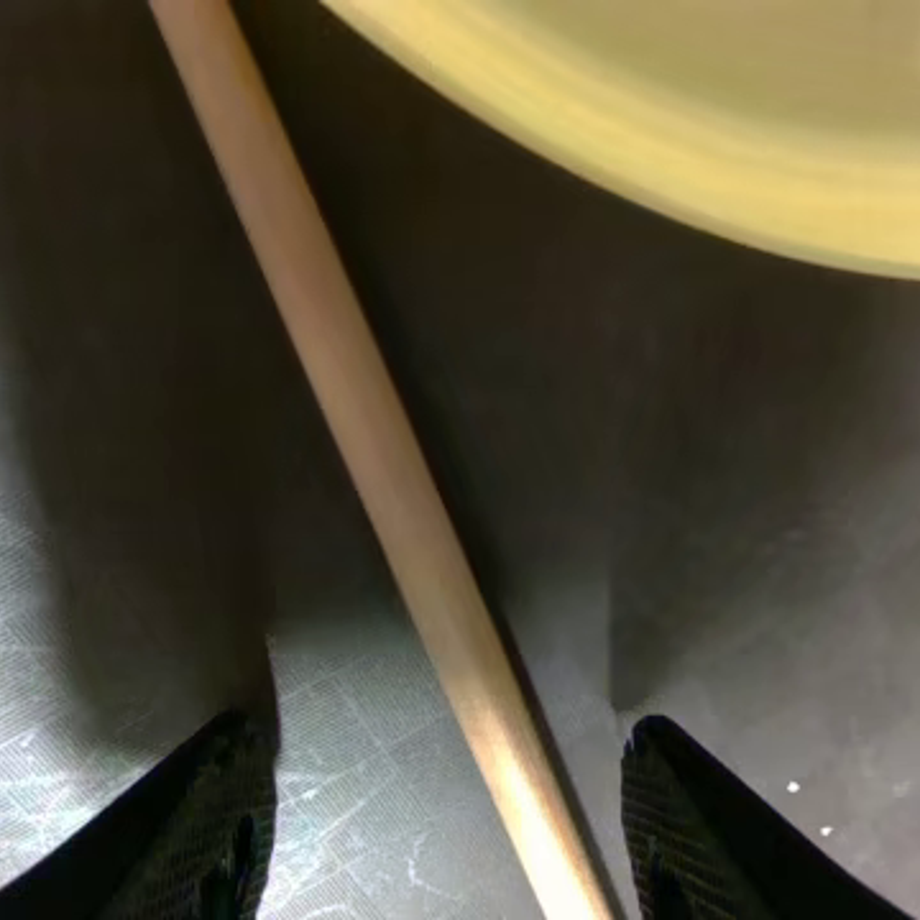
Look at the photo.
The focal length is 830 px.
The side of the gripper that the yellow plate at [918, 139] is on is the right.
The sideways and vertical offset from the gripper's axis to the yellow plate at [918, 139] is 4.8 centimeters right and 6.5 centimeters up.
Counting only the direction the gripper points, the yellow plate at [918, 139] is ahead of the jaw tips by 1.8 centimeters.
